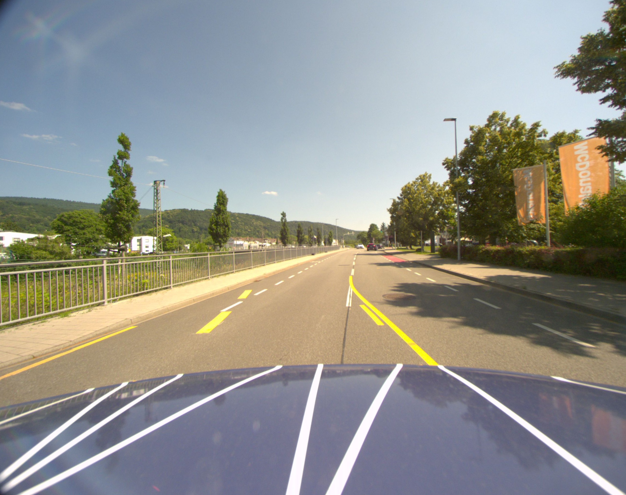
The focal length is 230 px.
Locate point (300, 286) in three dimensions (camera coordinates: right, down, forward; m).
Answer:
(-0.51, 1.65, 9.96)

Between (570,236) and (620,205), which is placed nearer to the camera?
(620,205)

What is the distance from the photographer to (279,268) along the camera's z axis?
1685cm

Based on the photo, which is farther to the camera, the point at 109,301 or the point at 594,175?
the point at 594,175

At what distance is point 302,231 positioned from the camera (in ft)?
121

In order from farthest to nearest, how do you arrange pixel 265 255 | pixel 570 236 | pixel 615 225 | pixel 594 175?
pixel 265 255 > pixel 594 175 > pixel 570 236 > pixel 615 225

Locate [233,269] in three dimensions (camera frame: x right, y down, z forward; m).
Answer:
(-4.63, 1.29, 13.93)

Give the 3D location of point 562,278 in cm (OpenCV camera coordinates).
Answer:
(895, 111, 807)

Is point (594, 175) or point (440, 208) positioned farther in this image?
point (440, 208)

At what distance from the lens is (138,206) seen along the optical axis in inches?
383

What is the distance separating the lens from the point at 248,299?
25.5ft

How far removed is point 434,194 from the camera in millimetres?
29501

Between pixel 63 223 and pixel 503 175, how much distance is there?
10288cm

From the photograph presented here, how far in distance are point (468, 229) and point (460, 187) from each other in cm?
302

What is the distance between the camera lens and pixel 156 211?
26.9 m

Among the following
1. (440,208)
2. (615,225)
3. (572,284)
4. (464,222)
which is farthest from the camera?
(440,208)

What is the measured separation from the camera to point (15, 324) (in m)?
5.04

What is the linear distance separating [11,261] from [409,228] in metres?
90.0

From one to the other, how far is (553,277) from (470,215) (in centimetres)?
940

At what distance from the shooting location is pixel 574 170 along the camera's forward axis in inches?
429

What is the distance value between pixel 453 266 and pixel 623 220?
21.4 ft

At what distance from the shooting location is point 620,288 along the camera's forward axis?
6.30m

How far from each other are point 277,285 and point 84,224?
93.5 meters
